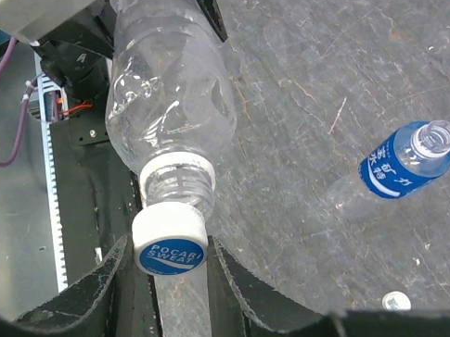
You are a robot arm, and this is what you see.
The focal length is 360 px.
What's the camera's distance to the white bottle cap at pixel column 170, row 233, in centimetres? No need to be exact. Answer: 13 cm or so.
